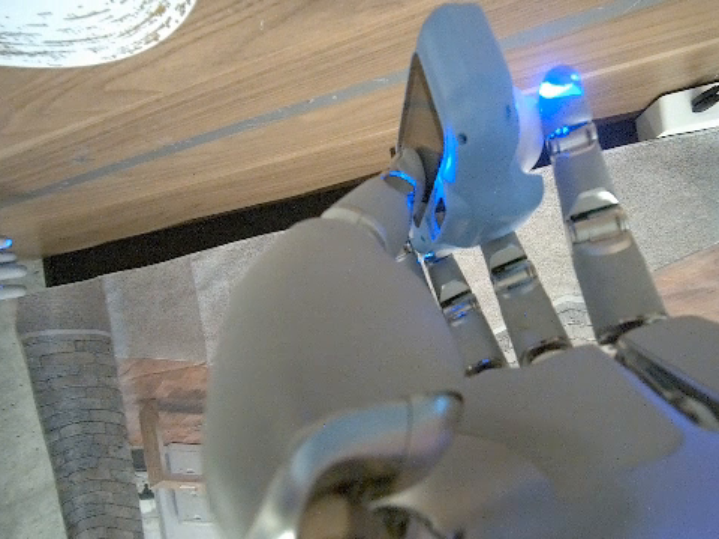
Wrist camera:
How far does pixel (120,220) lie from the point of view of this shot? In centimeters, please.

65.9

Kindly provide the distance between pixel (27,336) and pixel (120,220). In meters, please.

0.403

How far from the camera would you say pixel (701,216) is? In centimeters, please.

38.7

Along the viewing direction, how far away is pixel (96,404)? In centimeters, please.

76.4

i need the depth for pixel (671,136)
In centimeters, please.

40.2

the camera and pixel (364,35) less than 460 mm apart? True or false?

true

